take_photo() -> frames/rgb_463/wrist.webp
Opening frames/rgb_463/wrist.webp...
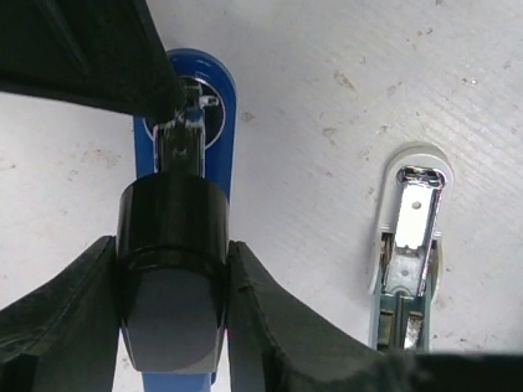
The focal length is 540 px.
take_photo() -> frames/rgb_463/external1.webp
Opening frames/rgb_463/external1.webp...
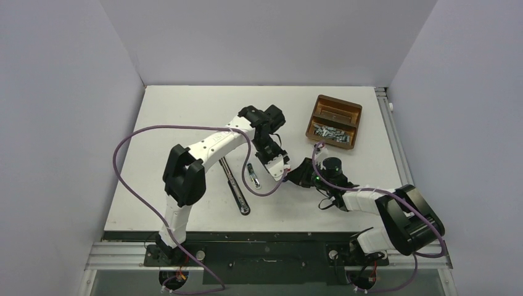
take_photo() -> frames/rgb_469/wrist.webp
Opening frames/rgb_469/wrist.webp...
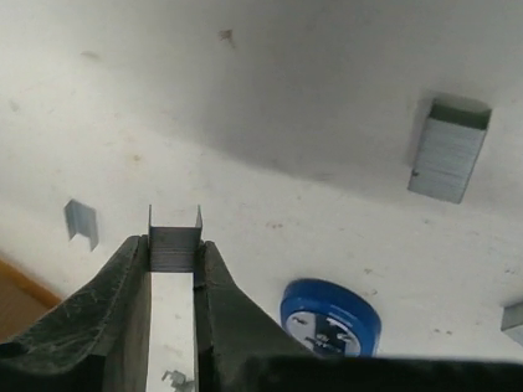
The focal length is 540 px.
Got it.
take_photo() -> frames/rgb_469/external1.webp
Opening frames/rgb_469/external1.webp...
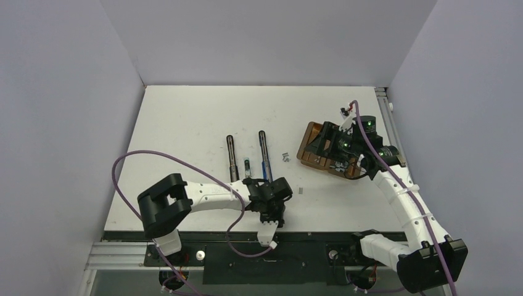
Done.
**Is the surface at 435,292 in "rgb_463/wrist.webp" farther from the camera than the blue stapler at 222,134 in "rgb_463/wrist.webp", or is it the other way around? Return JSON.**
{"result": "surface at 435,292 in \"rgb_463/wrist.webp\""}

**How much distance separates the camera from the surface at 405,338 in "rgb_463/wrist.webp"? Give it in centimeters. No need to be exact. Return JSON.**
{"result_cm": 23}

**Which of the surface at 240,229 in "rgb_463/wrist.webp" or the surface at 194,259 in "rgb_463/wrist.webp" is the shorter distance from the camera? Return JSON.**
{"result": "surface at 194,259 in \"rgb_463/wrist.webp\""}

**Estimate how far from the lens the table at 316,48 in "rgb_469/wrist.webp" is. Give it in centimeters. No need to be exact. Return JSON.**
{"result_cm": 13}

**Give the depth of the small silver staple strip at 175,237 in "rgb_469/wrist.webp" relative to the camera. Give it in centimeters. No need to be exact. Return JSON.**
{"result_cm": 14}

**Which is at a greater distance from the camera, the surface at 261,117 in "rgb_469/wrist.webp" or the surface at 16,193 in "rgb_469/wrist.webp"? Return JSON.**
{"result": "surface at 16,193 in \"rgb_469/wrist.webp\""}

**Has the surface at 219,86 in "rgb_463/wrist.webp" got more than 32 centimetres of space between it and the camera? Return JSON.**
{"result": false}

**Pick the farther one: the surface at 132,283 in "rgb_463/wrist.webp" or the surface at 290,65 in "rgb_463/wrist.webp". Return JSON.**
{"result": "surface at 290,65 in \"rgb_463/wrist.webp\""}

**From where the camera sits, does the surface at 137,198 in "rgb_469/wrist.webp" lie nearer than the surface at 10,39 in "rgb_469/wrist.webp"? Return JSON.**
{"result": false}

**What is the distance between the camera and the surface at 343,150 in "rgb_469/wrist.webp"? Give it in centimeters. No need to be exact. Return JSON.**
{"result_cm": 15}

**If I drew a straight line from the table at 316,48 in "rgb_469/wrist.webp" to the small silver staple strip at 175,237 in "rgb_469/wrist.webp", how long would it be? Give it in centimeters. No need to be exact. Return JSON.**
{"result_cm": 6}

